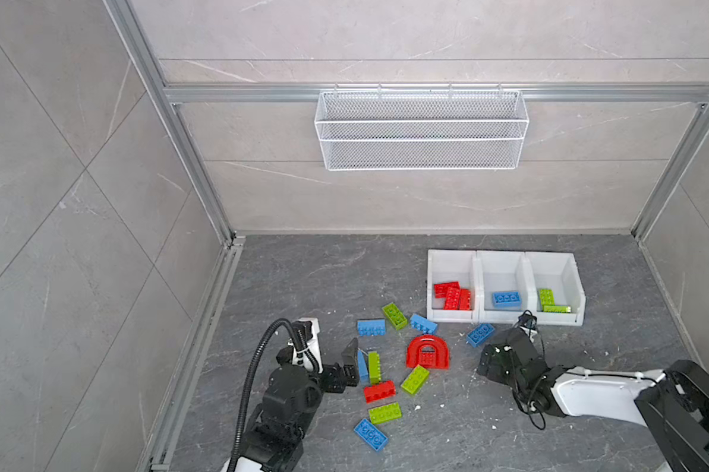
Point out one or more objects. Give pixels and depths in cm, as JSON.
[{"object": "green lego under arch", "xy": [419, 376], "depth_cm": 93.7}, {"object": "green lego", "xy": [395, 316], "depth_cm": 103.6}, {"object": "red lego", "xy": [372, 393], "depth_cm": 91.1}, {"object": "red arch lego piece", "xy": [431, 351], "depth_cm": 98.0}, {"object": "green lego", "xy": [383, 414], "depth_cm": 89.1}, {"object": "green lego left upright", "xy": [374, 359], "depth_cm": 95.6}]
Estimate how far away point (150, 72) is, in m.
0.880
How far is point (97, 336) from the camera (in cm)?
77.4
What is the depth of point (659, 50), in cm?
88.6
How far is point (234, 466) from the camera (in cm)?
55.8
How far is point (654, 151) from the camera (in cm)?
106.8
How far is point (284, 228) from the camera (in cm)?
125.7
